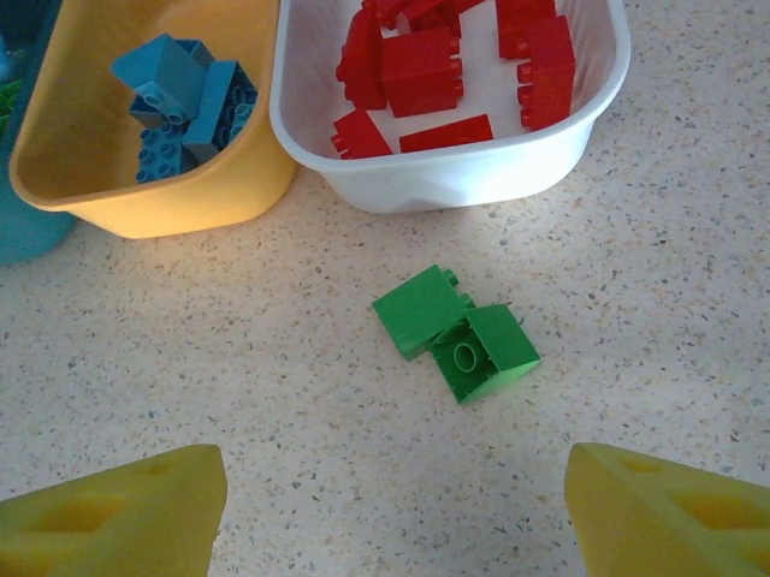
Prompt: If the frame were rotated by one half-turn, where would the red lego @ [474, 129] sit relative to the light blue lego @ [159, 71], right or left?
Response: Left.

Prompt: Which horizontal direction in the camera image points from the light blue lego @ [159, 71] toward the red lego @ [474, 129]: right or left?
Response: Right.

